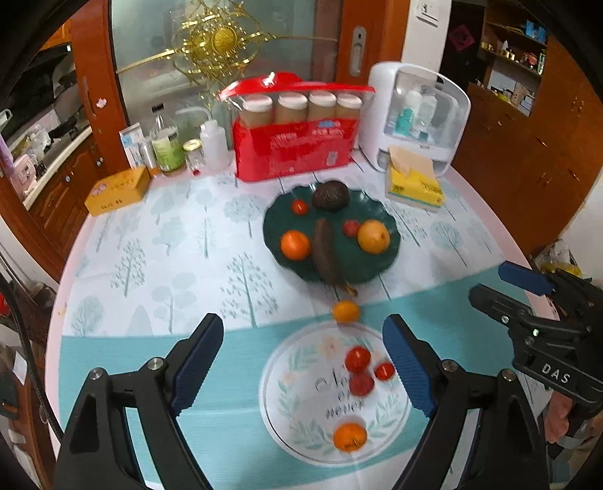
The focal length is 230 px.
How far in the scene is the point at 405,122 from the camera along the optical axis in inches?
19.90

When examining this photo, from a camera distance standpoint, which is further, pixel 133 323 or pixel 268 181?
pixel 268 181

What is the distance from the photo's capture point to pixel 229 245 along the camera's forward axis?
38.7 centimetres

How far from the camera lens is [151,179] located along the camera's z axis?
0.511 m

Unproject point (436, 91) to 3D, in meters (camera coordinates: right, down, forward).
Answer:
(0.371, -0.447, 0.430)

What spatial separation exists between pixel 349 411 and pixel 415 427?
0.332ft

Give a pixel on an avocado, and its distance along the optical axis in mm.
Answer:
(331, 195), 408 mm

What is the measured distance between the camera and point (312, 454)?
0.204 m

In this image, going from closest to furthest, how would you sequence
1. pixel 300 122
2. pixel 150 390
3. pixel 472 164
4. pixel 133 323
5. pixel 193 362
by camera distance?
pixel 150 390
pixel 193 362
pixel 133 323
pixel 300 122
pixel 472 164

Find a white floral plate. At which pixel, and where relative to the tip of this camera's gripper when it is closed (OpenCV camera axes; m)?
[286,411], offset (-0.016, 0.157, 0.108)

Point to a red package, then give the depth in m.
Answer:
[294,151], 0.451 m

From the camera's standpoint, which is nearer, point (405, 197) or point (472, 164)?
point (405, 197)

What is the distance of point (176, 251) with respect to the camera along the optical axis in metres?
0.374

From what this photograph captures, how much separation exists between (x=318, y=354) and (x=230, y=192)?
1.214 feet

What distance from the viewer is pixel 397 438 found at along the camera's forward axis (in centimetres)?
21.2

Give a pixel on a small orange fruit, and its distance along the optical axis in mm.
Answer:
(346, 311), 298 mm

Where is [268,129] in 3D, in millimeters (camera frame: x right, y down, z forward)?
(-58, -233, 381)

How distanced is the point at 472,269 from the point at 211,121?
2.129 ft

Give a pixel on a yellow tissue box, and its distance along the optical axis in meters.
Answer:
(415, 185), 0.443 meters

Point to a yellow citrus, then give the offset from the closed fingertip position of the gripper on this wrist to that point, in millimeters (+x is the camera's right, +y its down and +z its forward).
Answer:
(373, 236), offset (117, -65, 223)

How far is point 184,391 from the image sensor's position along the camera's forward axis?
6.5 centimetres

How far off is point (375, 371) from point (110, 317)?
0.420 m

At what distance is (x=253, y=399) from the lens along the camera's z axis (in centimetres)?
24.5
